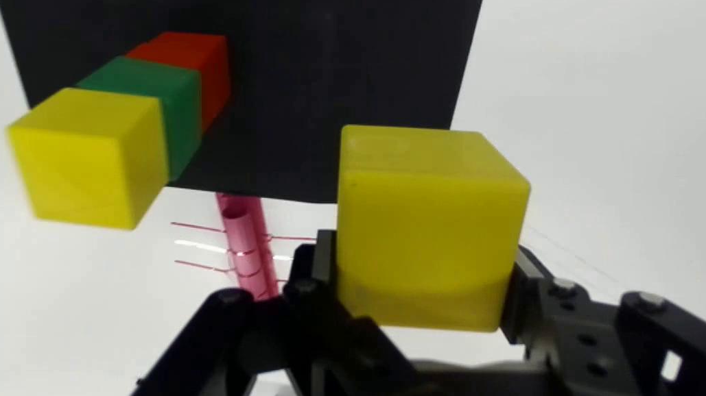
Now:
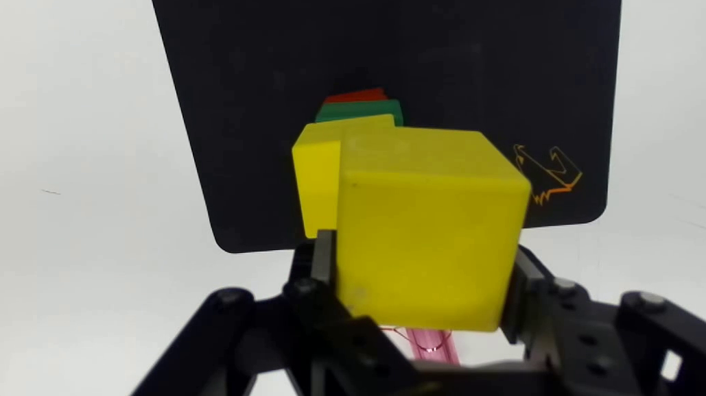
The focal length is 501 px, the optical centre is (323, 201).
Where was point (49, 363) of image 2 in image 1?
out of view
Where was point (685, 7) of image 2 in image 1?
[537, 18]
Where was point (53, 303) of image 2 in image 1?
out of view
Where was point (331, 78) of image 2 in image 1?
[167, 2]
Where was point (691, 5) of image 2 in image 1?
[542, 18]
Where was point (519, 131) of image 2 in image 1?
[357, 105]
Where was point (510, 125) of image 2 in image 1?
[350, 96]
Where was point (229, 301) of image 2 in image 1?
on the gripper
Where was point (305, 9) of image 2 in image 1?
out of view
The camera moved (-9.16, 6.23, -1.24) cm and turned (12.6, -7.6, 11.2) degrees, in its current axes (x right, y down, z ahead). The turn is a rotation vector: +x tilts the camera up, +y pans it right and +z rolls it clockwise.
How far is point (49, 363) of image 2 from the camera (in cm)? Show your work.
In image 1: out of view, so can't triangulate
Depth by eye ≈ 60.9 cm
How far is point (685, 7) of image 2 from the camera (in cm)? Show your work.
In image 1: (537, 18)
Lens distortion: small
Corrected for the turn = (537, 18) rotated by (-12.6, 7.6, -11.2) degrees = (573, 84)
Shift in x = 573 − 685 = -112 px
Pixels from centre = 573 − 323 = 250 px
Depth = (focal length × move right − pixels from centre × move ahead) / shift = (501 × (-9.16) − 250 × (-1.24)) / (-112) = (-4589.16 − (-310)) / (-112) = -4279.16 / (-112) = 38.2 cm
